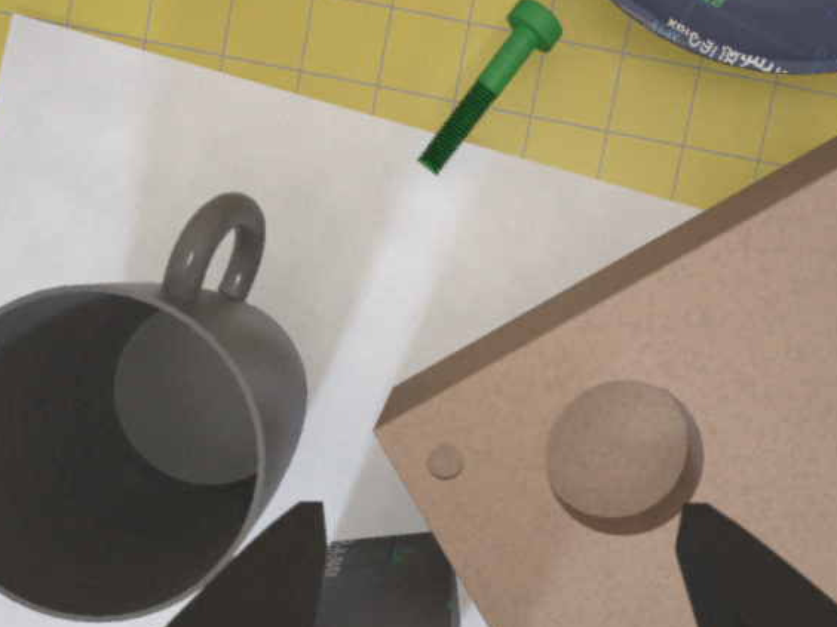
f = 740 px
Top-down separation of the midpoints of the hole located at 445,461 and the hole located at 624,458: 5.0 cm
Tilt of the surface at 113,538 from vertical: 4°
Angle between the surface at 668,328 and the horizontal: 0°
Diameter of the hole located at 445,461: 1.0 cm
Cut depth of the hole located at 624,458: 1.5 cm
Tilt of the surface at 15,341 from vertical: 1°
